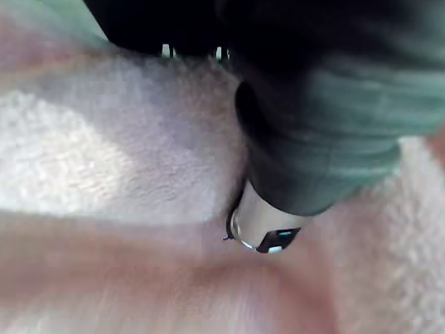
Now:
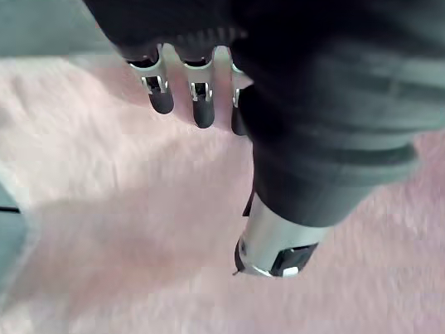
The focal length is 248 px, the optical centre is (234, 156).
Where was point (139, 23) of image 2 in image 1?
on the gripper
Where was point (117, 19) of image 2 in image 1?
on the gripper
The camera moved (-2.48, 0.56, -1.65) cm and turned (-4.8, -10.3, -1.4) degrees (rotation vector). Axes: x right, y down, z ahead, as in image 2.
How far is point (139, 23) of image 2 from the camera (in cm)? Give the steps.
In image 1: it moves with the camera, so can't triangulate
Depth ≈ 7.7 cm
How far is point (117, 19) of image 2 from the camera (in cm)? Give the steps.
In image 1: it moves with the camera, so can't triangulate
Depth ≈ 7.8 cm
